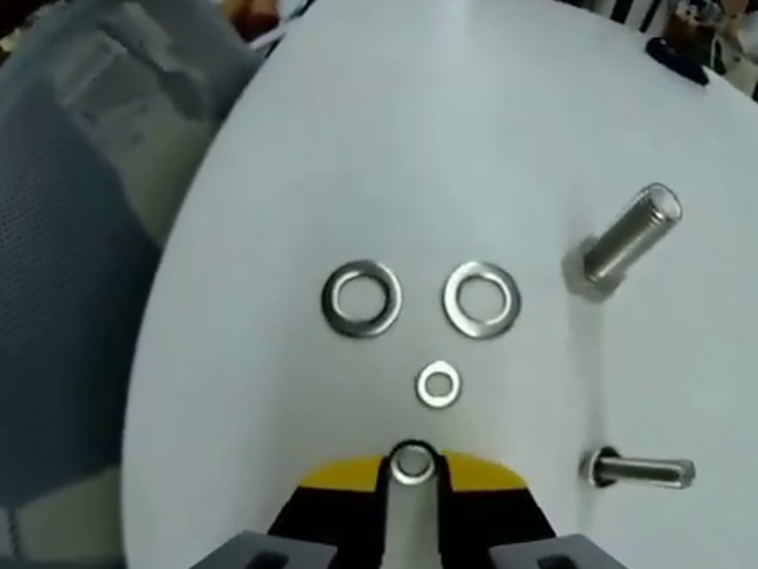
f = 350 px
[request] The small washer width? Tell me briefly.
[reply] roughly 18 millimetres
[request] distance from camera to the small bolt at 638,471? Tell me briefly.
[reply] Roughly 93 millimetres from the viewpoint.
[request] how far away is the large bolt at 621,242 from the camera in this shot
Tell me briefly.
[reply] Roughly 117 millimetres from the viewpoint.
